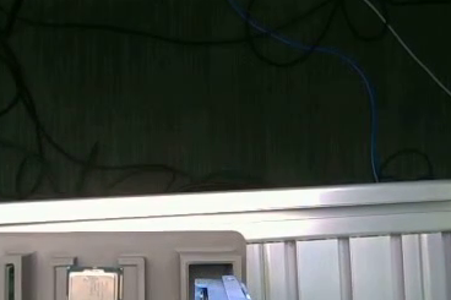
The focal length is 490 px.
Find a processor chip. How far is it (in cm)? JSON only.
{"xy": [94, 293], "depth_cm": 32.5}
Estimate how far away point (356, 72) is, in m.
1.225
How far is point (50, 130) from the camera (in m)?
1.173
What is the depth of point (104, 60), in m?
1.185
